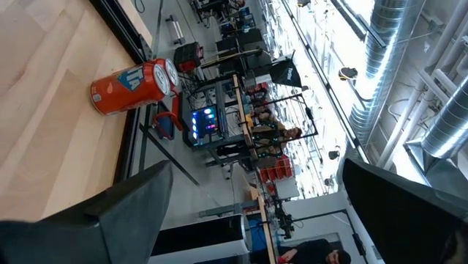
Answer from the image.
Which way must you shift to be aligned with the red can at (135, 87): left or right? Left.
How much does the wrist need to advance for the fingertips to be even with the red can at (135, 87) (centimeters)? Still 29 cm.
